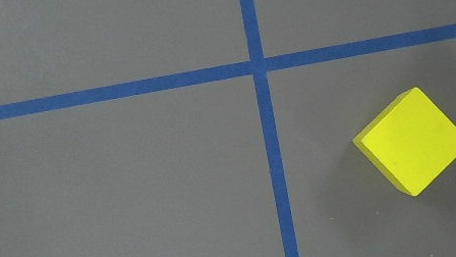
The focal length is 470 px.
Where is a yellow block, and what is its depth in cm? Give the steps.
Location: (410, 141)
Endpoints: (383, 111), (440, 172)
Size in pixels = sqrt((440 - 383)**2 + (172 - 111)**2) = 83 px
Real size ~ 5.2 cm
Distance = focal length * real size / size in pixels = 470 * 5.2 / 83 = 29.4 cm
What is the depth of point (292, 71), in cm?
34.1
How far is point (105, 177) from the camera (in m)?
0.340
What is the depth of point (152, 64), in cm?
34.0
